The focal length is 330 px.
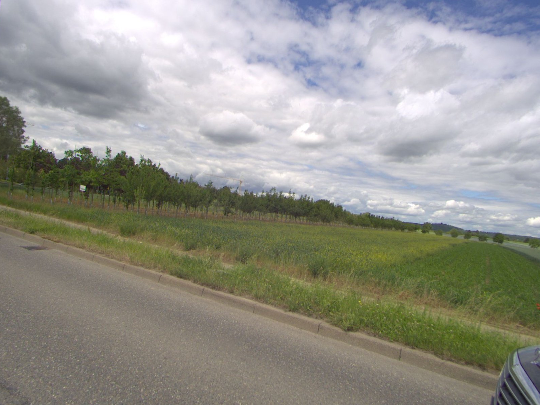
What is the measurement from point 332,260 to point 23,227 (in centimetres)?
1047

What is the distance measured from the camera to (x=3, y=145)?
13184mm

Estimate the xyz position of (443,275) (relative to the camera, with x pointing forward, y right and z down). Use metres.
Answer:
(17.53, 8.98, 3.67)

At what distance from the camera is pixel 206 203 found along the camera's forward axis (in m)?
37.7

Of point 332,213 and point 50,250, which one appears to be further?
point 332,213

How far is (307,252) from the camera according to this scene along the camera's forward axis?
581 inches

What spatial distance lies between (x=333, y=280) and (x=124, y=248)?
7512 millimetres

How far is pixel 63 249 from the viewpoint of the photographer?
736cm

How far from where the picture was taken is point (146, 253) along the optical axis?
7.28 metres

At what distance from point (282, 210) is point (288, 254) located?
153 feet

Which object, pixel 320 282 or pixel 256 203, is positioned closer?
pixel 320 282

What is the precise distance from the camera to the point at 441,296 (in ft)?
36.7

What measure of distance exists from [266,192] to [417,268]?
45413 millimetres

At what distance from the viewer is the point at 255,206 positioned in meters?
54.1

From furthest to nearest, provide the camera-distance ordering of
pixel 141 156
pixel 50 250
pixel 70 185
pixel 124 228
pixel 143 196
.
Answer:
pixel 141 156 → pixel 70 185 → pixel 143 196 → pixel 124 228 → pixel 50 250

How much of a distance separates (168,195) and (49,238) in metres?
29.7

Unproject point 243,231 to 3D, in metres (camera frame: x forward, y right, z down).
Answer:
(22.60, -1.83, 1.92)

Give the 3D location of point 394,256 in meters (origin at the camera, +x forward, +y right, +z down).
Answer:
(19.23, 7.08, 2.98)

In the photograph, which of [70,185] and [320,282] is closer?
[320,282]

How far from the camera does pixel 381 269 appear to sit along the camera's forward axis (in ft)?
50.1

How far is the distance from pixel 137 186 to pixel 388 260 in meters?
25.6

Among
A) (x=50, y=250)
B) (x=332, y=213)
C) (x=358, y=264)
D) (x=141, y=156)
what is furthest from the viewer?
(x=332, y=213)

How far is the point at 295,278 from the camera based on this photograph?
12.4 metres
